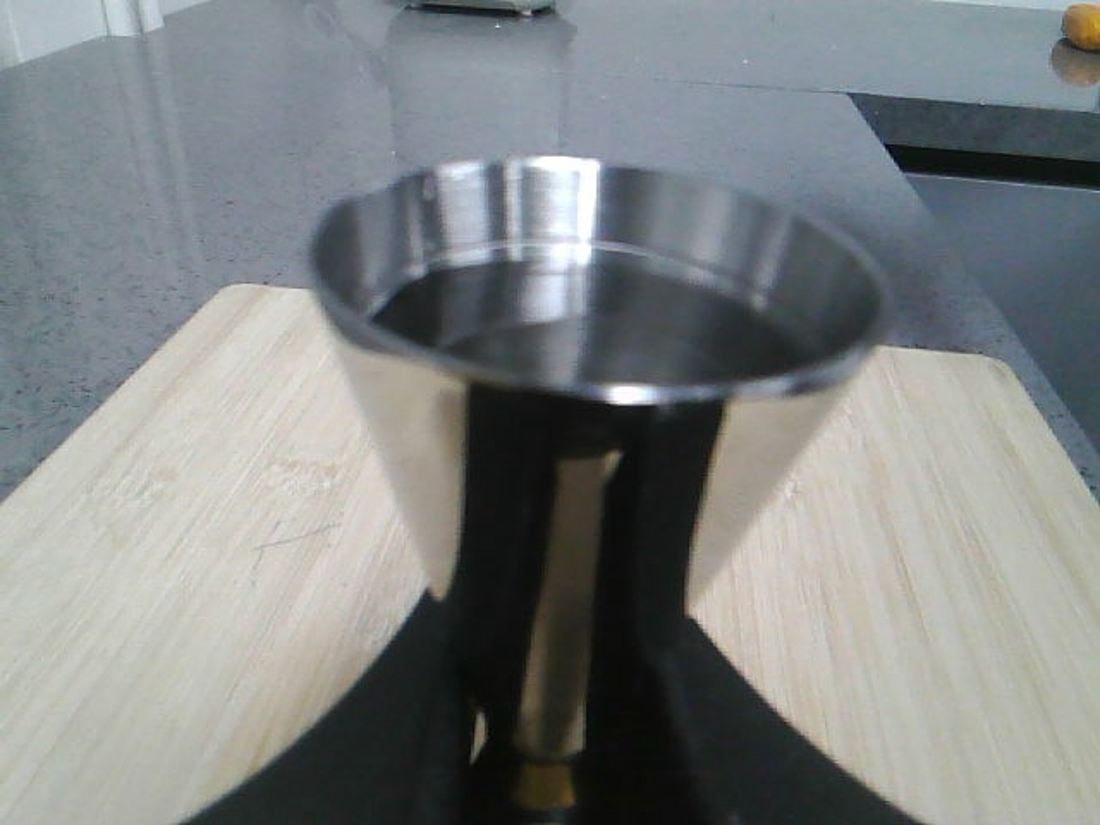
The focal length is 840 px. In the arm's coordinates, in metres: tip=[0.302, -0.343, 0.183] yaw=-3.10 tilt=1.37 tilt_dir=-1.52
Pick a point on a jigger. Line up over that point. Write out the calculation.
Jigger: pixel (593, 353)
Going straight down, the gripper lands at: (548, 618)
Offset right in the picture ≈ 0.004 m
Offset up in the picture ≈ -0.003 m
Picture right, in the arm's axes = (cos(yaw), sin(yaw)) = (cos(-3.10), sin(-3.10)) = (-0.999, -0.042)
Picture up, in the arm's axes = (-sin(yaw), cos(yaw)) = (0.042, -0.999)
Move = offset right × picture right + offset up × picture up = 0.004 × (-0.999, -0.042) + (-0.003) × (0.042, -0.999) = (-0.004, 0.003) m
Target = tip + move = (0.302, -0.343) + (-0.004, 0.003) = (0.298, -0.340) m
Distance to move = √((-0.004)² + 0.003²) = 0.005 m
Lined up already (within 0.02 m)? 0.005 < 0.02, so yes
